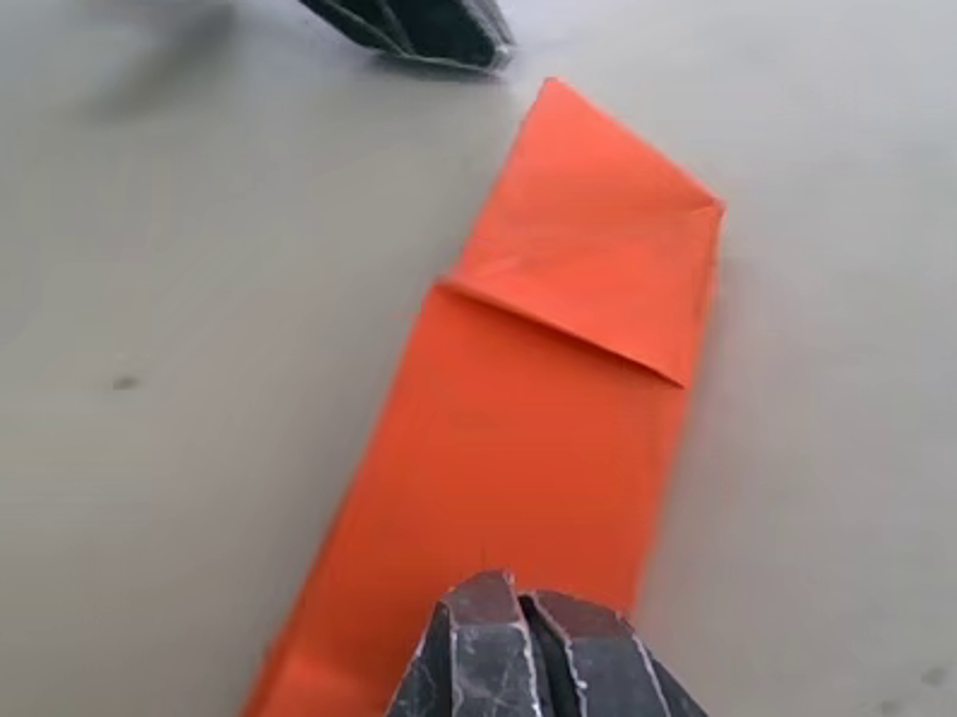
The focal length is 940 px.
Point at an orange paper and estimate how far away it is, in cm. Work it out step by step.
Position in the image: (525, 434)
Edges: (355, 478), (631, 603)
Size in pixels = √((631 - 355)² + (603 - 478)²) = 303 px
Physical size ≈ 3.6 cm
Distance = focal length · physical size / size in pixels = 940 · 3.6 / 303 = 11.2 cm
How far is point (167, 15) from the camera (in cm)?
20.6
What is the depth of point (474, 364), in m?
0.123
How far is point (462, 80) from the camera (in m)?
0.190
